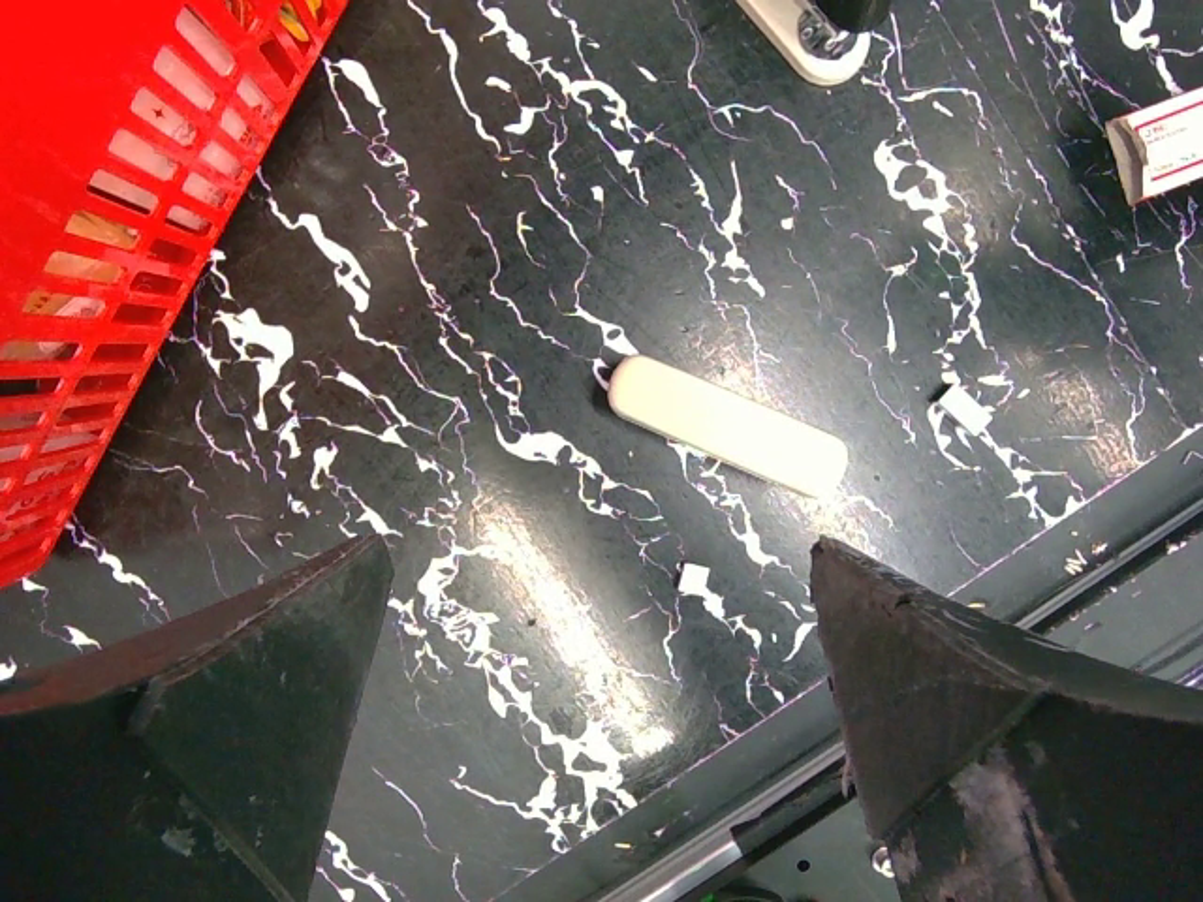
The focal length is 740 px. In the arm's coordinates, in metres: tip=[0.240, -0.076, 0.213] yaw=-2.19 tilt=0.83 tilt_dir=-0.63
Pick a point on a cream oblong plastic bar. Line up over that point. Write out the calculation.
Cream oblong plastic bar: pixel (662, 399)
Spot straight below the gripper: (591, 481)
Error right in the image ~ 0.029 m
Error up in the image ~ 0.039 m
Image right, in the arm's axes = (cos(yaw), sin(yaw)) = (cos(-2.19), sin(-2.19)) = (-0.580, -0.814)
Image up, in the arm's axes = (-sin(yaw), cos(yaw)) = (0.814, -0.580)
Move = error right * image right + error up * image up = 0.029 * (-0.580, -0.814) + 0.039 * (0.814, -0.580) = (0.015, -0.046) m
Goal = tip + move = (0.240, -0.076) + (0.015, -0.046) = (0.255, -0.122) m
Distance to move = sqrt(0.015**2 + (-0.046)**2) = 0.048 m
Lined up before moving (within 0.02 m)? 0.048 >= 0.02, so no
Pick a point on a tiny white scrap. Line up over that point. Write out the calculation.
Tiny white scrap: pixel (953, 403)
Spot straight below the gripper: (591, 481)
Error right in the image ~ 0.172 m
Error up in the image ~ 0.041 m
Image right, in the arm's axes = (cos(yaw), sin(yaw)) = (cos(-2.19), sin(-2.19)) = (-0.580, -0.814)
Image up, in the arm's axes = (-sin(yaw), cos(yaw)) = (0.814, -0.580)
Move = error right * image right + error up * image up = 0.172 * (-0.580, -0.814) + 0.041 * (0.814, -0.580) = (-0.066, -0.164) m
Goal = tip + move = (0.240, -0.076) + (-0.066, -0.164) = (0.174, -0.240) m
Distance to move = sqrt((-0.066)**2 + (-0.164)**2) = 0.177 m
Lined up before moving (within 0.02 m)? 0.177 >= 0.02, so no
